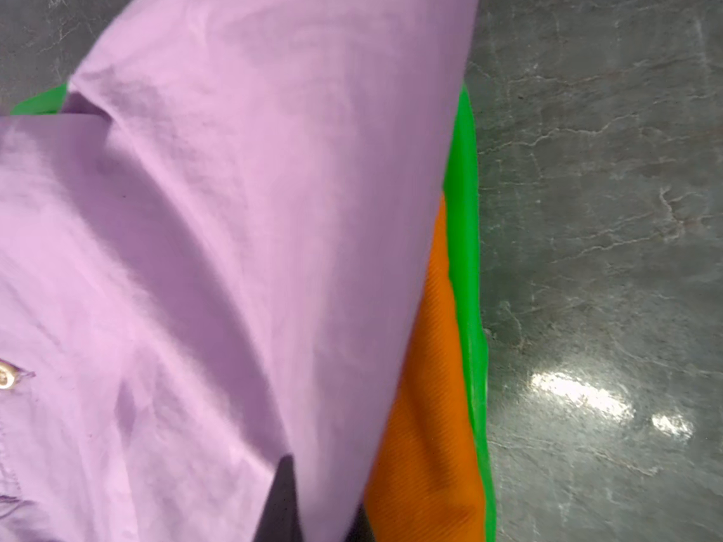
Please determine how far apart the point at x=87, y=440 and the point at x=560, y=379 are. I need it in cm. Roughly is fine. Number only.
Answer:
25
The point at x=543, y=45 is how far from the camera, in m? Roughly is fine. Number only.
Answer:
0.21
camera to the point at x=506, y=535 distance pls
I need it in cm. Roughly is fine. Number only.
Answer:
29
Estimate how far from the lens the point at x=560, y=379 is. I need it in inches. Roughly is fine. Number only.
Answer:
10
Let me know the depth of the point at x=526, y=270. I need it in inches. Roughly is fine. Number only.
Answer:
10
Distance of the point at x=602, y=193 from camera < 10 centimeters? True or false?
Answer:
false
